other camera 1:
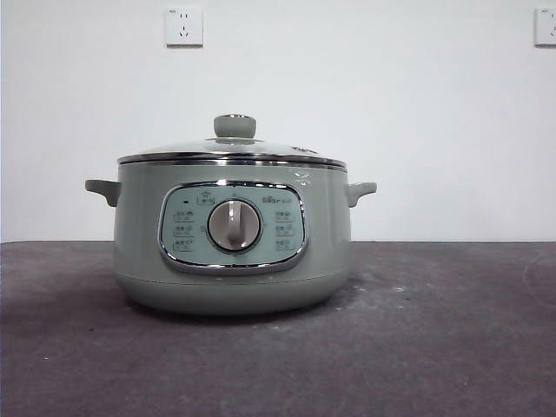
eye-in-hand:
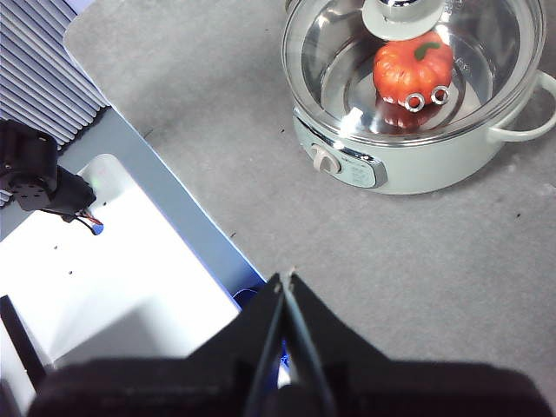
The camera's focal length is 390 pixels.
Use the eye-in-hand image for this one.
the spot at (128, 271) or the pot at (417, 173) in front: pot at (417, 173)
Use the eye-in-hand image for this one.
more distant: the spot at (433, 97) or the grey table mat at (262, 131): grey table mat at (262, 131)
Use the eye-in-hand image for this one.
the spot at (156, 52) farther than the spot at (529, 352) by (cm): 26.4
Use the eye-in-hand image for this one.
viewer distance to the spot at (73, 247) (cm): 54.3
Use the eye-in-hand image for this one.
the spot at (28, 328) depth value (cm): 51.9
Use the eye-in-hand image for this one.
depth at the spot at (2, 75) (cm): 134.9
